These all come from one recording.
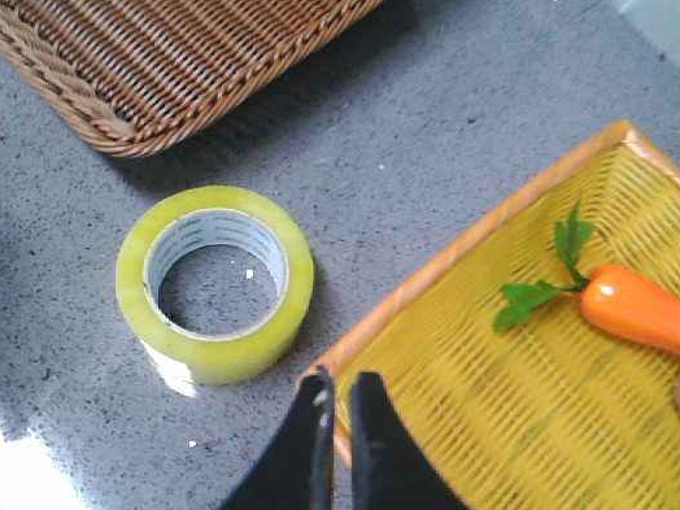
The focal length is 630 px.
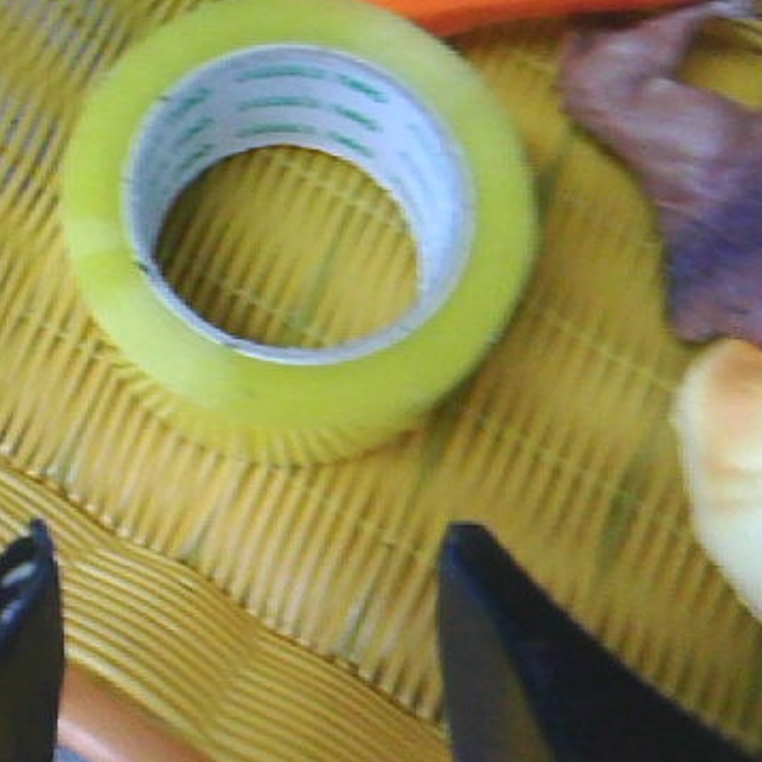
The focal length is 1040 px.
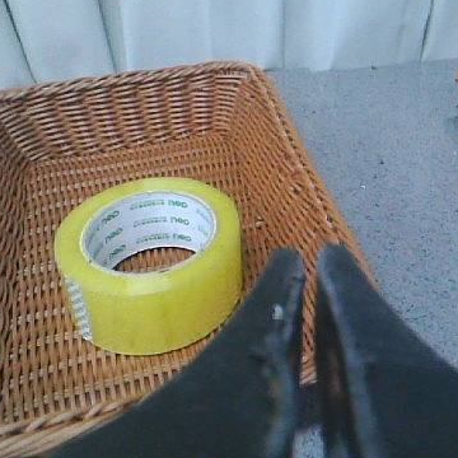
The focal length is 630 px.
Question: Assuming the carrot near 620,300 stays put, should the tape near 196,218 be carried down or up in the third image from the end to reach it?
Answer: down

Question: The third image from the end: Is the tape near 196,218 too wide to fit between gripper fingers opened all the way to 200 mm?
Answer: No

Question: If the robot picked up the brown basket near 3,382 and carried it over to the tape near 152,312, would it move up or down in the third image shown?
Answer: up

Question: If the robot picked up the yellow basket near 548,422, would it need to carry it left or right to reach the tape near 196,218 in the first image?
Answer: left

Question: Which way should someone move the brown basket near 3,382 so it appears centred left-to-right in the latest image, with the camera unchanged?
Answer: right

